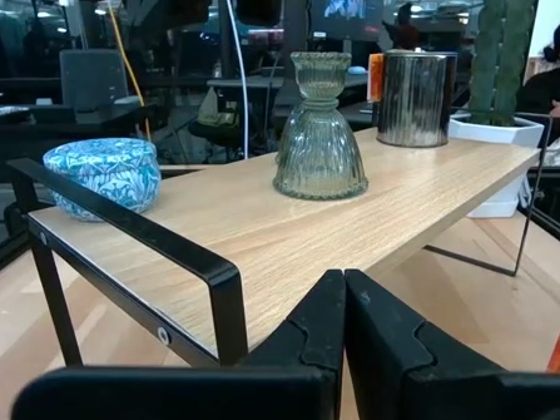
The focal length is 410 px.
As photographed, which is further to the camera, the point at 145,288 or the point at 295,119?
the point at 295,119

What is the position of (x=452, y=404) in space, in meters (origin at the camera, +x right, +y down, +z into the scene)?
(0.019, 0.021, 0.043)

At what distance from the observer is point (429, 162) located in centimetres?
35.0

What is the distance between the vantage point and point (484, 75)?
0.586 meters

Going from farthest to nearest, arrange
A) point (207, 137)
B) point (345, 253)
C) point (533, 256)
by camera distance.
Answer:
1. point (207, 137)
2. point (533, 256)
3. point (345, 253)

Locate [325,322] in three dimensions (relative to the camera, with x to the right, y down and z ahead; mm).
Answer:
(8, 20, 73)

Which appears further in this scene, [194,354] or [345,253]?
[345,253]

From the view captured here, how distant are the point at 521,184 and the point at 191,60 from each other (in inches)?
128.49

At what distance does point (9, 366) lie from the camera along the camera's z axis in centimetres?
33.1

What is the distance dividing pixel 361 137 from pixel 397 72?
82 millimetres

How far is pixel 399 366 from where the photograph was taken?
5.9 cm

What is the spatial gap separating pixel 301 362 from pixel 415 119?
384 mm

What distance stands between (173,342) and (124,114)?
2427 millimetres

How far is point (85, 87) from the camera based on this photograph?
2.807 m

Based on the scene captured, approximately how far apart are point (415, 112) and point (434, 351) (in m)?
0.376

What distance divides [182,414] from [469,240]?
1.861 feet

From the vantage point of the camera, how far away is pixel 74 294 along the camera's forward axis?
428 mm

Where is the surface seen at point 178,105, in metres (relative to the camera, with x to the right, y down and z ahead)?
(-0.852, -0.878, 3.487)

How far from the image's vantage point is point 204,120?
3.164m

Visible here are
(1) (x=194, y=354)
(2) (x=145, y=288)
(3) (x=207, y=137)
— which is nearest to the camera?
(1) (x=194, y=354)

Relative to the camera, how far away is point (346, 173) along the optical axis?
271 millimetres

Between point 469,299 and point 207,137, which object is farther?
point 207,137

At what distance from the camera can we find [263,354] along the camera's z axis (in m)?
0.062
